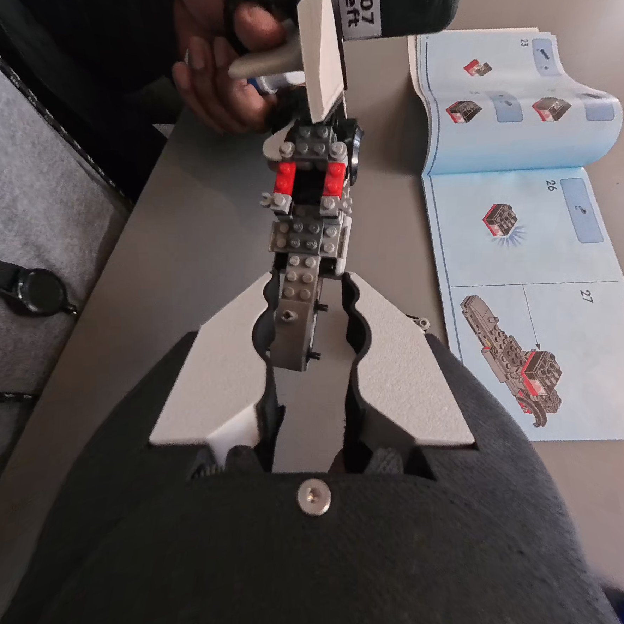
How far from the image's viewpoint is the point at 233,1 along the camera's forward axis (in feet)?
0.460

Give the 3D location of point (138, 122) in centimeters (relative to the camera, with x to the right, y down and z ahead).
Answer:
(-16.6, -18.2, 26.7)

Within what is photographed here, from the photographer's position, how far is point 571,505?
6.43 inches

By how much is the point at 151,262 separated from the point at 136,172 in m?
0.100

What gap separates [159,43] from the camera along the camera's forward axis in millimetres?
224

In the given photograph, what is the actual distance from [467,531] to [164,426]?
63mm

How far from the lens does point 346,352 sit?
194 mm

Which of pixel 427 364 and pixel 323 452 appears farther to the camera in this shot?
pixel 323 452

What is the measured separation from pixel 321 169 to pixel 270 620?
14.7 cm

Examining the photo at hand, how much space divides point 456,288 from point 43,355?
29.0cm

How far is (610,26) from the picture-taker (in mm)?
260

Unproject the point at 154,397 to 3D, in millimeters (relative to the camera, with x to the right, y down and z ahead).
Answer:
(-40, 21, 73)

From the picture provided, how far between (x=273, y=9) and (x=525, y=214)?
21.2 cm

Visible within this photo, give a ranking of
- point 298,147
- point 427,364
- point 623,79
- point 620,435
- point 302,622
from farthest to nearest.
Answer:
point 623,79 > point 620,435 > point 298,147 > point 427,364 > point 302,622

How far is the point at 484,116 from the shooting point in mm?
202

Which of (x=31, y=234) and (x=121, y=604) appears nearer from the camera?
(x=121, y=604)

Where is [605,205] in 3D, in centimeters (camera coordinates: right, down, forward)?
(22.4, -8.2, 21.1)

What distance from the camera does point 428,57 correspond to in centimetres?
26.2

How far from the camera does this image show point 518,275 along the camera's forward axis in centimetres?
20.0

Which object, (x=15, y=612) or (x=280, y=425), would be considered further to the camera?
(x=280, y=425)

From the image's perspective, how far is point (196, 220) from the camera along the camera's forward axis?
0.229 metres

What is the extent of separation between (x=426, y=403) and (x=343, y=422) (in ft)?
0.392

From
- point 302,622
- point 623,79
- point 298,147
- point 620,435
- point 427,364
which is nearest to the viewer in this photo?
point 302,622
